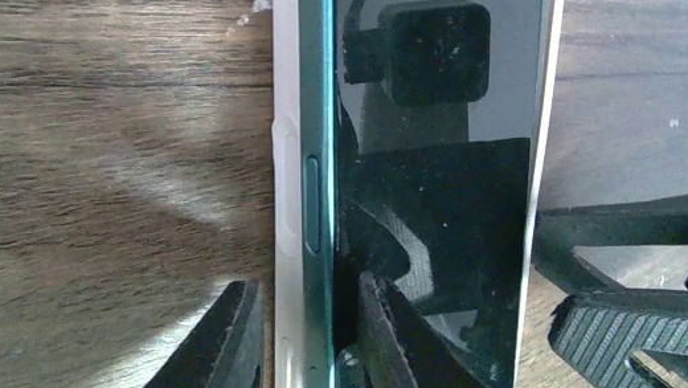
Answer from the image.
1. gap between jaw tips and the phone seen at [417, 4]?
5.9cm
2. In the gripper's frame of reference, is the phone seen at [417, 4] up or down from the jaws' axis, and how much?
up: 5.1cm
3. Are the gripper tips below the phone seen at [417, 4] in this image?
yes
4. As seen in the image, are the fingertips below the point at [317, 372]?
no
